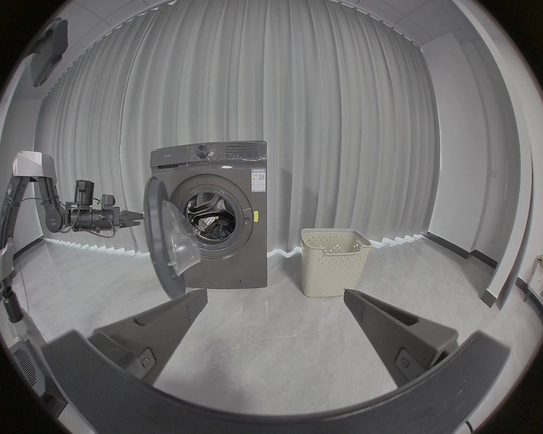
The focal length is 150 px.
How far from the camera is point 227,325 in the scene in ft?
1.996

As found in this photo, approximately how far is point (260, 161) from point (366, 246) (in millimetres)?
681

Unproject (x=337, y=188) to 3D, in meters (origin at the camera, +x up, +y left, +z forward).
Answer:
(0.231, -0.547, 1.149)

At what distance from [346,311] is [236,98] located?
5.185ft

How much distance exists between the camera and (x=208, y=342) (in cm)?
50.6

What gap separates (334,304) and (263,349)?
0.467m

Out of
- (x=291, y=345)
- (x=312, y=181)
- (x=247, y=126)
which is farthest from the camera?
(x=312, y=181)

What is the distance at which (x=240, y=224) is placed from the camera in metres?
0.736

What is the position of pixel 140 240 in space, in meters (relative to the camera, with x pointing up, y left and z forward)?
(-0.220, 1.227, 1.086)

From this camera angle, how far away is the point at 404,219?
1325 mm

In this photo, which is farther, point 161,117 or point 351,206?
point 351,206

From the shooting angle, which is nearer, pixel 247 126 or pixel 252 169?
pixel 252 169

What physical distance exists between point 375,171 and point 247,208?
46.74 inches

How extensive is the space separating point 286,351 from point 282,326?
0.136 m

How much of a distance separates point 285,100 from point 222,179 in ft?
2.662

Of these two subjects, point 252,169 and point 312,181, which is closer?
point 252,169

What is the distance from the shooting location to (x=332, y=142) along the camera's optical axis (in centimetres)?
104.1

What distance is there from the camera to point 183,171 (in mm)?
620

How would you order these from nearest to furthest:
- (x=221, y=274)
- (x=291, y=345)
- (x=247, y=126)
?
1. (x=291, y=345)
2. (x=221, y=274)
3. (x=247, y=126)

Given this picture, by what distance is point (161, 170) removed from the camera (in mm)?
603

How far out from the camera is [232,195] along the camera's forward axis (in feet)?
2.266

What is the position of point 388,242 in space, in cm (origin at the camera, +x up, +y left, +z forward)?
(-28.9, -132.8, 138.8)

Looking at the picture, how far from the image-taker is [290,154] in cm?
104.2
